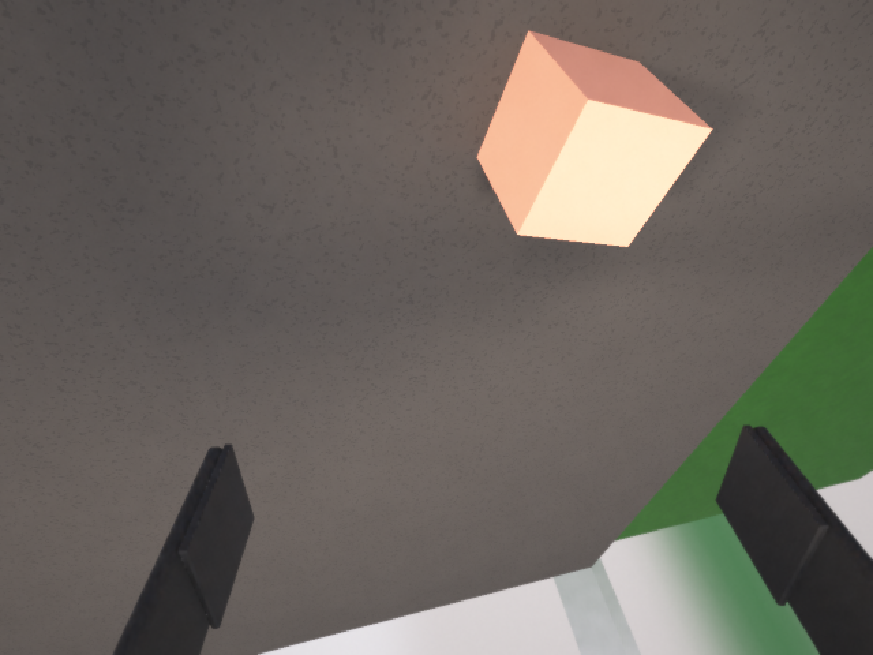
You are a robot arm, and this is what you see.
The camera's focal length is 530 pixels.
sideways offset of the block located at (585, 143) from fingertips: 2.6 centimetres to the right
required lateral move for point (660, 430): right
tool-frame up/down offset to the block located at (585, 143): 4.9 centimetres up
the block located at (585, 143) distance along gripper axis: 5.4 centimetres
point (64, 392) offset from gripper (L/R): 14.6 centimetres to the left
